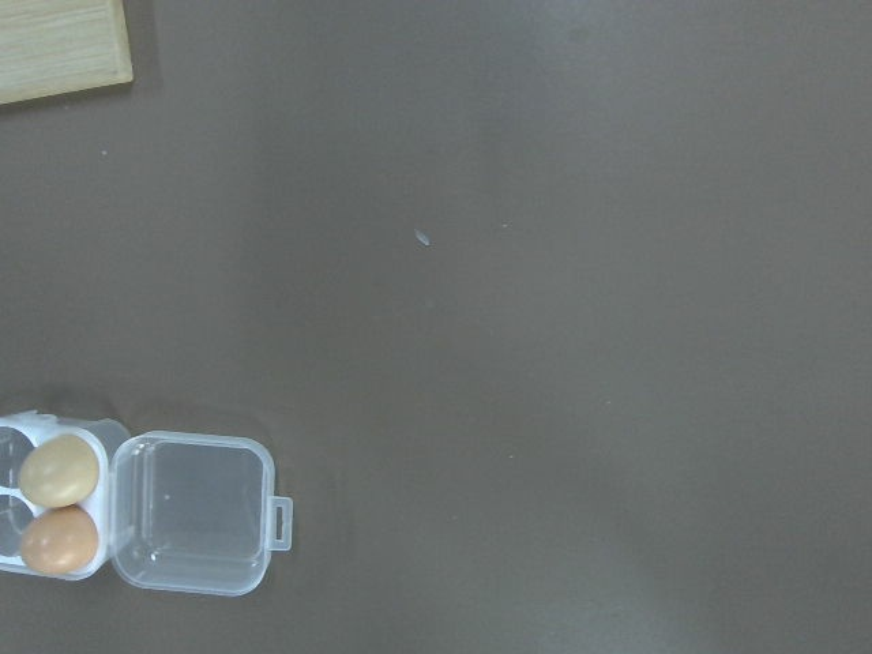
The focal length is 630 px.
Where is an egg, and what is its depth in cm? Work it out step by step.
Location: (59, 476)
Endpoints: (48, 441), (69, 505)
Size in the image = sqrt((69 - 48)^2 + (505 - 441)^2) = 67 px
Physical size: about 4.2 cm
Distance from the camera = focal length * physical size / size in the image = 630 * 4.2 / 67 = 39.5 cm
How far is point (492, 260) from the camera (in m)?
0.40
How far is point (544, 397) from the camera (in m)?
0.40
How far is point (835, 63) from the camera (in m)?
0.36
